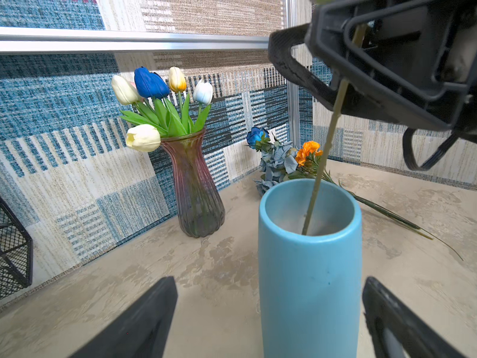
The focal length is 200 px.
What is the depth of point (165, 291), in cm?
8.3
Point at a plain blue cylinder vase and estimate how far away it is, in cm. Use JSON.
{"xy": [309, 267], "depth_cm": 11.6}
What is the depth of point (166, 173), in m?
0.538
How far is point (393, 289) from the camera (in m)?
0.304
